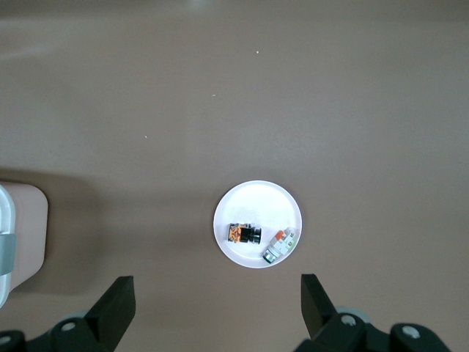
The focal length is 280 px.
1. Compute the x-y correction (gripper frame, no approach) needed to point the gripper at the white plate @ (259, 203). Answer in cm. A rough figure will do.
7 cm right, 5 cm down
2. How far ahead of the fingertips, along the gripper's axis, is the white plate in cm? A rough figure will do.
44 cm
